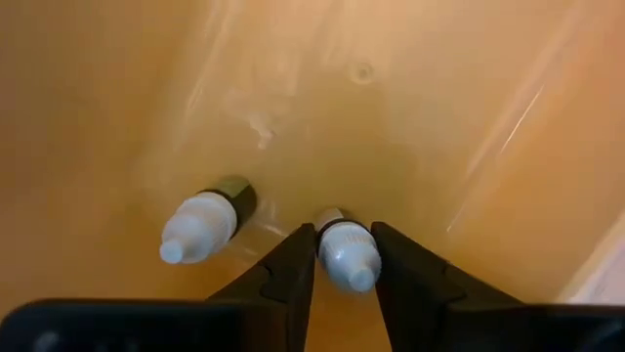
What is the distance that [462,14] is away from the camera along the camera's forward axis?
0.111 m

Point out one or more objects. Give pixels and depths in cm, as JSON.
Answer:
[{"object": "white-capped bottle", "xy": [348, 258], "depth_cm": 8.3}]

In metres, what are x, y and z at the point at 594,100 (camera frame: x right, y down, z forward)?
(0.101, -0.028, 0.113)

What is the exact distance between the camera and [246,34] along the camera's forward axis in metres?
0.111

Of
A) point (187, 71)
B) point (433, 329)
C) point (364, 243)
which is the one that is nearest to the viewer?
point (433, 329)

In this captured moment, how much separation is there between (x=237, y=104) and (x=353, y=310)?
9.1cm

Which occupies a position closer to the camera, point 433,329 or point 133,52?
point 433,329

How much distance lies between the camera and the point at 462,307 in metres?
0.054

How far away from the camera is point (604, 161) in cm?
11.8

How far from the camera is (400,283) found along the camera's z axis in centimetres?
7.7

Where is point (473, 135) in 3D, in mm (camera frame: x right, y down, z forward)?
(59, -16, 117)

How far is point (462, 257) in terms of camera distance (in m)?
0.123

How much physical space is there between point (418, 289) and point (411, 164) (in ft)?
0.199

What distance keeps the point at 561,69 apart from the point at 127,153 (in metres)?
0.158

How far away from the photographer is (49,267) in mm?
107

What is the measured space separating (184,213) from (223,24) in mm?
67

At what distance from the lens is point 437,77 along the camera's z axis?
0.376ft

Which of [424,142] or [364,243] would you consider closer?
[364,243]
